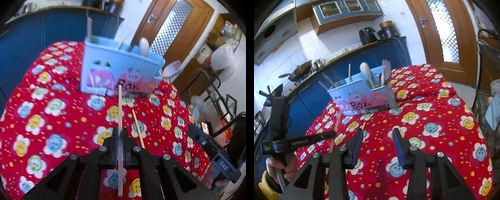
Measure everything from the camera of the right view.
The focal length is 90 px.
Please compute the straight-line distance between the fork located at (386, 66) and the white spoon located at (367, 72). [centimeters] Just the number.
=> 8.6
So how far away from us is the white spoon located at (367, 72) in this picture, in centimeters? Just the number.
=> 25.7
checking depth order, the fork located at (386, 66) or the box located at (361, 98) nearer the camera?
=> fork
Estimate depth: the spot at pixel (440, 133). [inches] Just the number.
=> 5.7
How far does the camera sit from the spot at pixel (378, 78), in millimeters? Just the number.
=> 271
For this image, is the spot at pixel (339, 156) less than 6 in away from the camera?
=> Yes.
